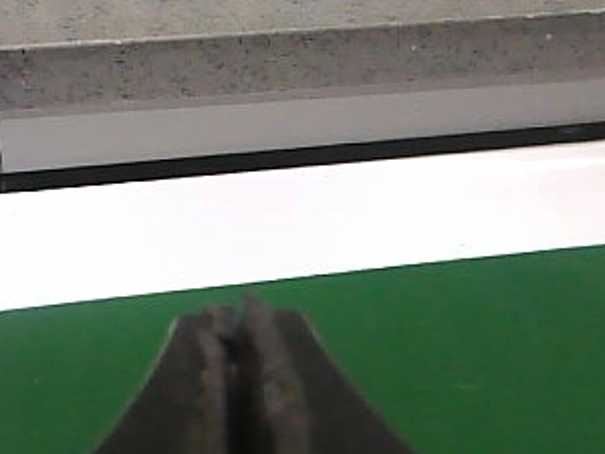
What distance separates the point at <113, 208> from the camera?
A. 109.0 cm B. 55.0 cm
B.
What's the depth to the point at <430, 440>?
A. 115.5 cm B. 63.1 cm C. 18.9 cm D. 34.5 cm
D.
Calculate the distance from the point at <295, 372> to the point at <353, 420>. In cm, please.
1.1 cm
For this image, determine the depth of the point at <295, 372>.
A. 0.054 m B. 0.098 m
B.
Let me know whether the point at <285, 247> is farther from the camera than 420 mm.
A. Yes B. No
A.
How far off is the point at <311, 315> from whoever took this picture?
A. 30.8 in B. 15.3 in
B.
